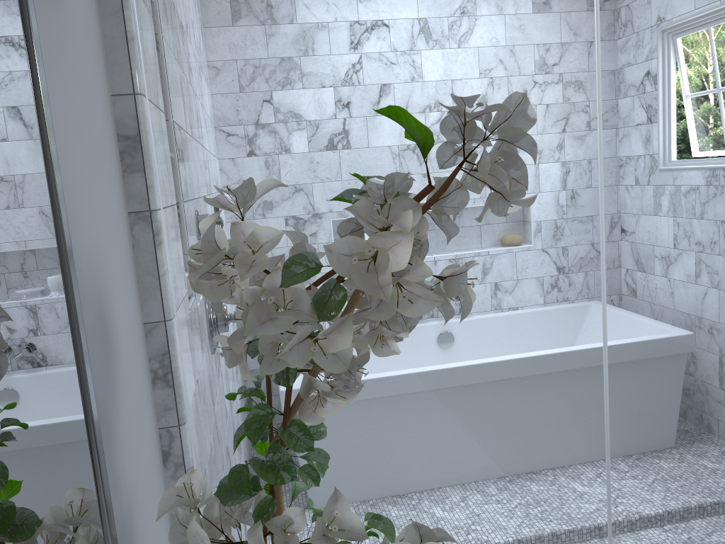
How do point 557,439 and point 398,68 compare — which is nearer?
point 557,439

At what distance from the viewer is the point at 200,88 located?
16.7ft

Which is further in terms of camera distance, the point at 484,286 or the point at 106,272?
the point at 484,286

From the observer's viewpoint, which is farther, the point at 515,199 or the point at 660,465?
the point at 660,465

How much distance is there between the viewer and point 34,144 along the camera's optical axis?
0.44m

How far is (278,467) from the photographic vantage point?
23.6 inches

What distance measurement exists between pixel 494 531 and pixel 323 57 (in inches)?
167

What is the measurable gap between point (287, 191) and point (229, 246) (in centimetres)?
502

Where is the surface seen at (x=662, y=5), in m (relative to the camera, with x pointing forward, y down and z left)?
(5.00, -2.12, -2.39)

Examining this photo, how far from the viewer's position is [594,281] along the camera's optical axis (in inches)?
190

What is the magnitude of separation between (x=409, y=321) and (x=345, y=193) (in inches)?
5.3

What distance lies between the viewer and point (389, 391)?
420cm

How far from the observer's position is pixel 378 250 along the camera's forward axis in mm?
511

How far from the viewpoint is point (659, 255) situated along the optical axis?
452 cm

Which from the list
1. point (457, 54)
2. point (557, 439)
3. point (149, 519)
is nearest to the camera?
point (149, 519)

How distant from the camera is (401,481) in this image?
3.97 metres

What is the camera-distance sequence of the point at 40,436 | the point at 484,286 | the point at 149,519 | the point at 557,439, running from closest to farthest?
the point at 40,436
the point at 149,519
the point at 557,439
the point at 484,286

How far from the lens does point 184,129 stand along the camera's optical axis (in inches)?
175

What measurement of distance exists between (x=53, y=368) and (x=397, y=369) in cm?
451

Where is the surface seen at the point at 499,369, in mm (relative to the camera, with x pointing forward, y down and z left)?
(4026, 624, -879)

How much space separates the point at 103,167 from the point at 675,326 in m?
4.03

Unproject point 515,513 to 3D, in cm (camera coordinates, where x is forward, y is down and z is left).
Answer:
(345, 132, -84)

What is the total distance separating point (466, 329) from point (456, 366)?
757mm
